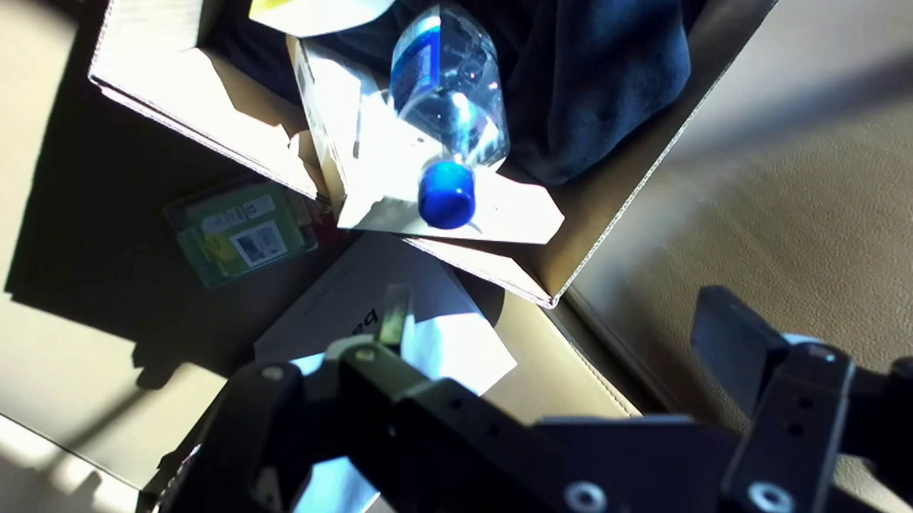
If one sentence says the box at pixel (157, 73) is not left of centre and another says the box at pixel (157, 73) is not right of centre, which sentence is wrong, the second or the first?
The first.
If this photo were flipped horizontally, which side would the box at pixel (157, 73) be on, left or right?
Right.
